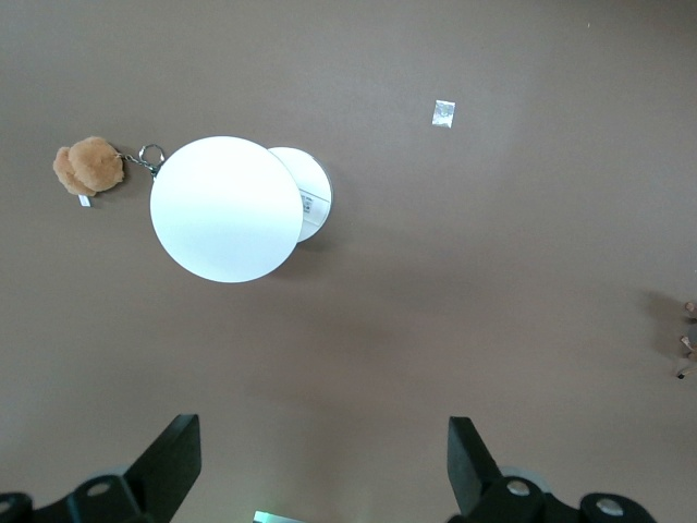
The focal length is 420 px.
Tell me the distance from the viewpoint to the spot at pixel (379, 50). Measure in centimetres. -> 50.3 centimetres
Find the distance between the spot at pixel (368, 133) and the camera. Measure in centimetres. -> 52.6 centimetres
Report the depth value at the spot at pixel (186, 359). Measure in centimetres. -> 60.1 centimetres
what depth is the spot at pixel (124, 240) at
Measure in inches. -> 22.1 inches
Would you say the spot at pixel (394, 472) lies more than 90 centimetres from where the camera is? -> no
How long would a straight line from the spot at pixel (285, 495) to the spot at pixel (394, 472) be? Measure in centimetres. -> 17.5 centimetres
